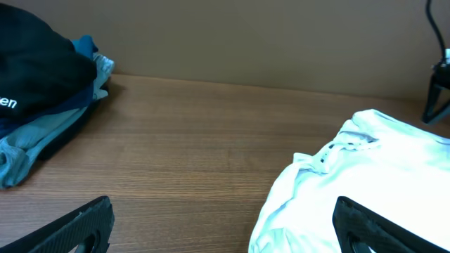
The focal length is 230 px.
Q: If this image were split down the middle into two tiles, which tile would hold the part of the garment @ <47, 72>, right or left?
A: left
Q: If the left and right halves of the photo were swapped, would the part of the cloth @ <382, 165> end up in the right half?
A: no
